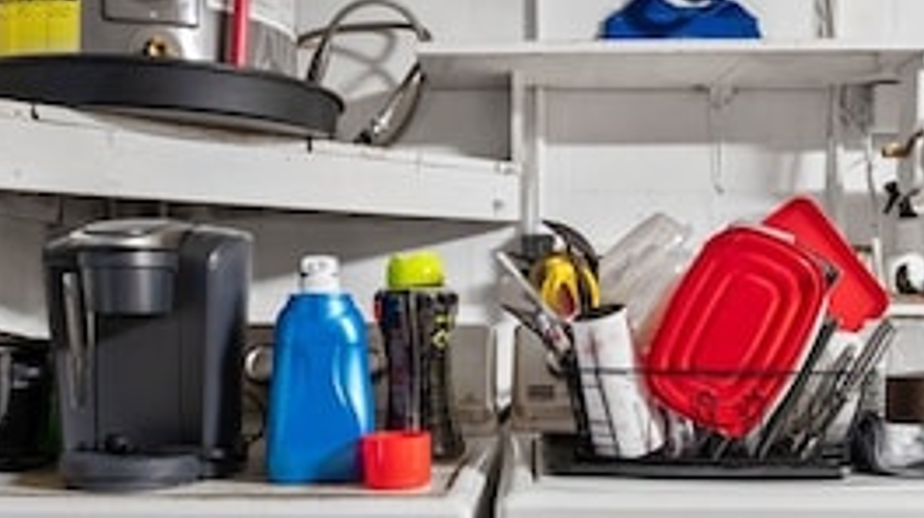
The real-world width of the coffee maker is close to 0.23 metres.
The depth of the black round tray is 1.88 metres.
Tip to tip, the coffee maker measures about 0.32 metres.
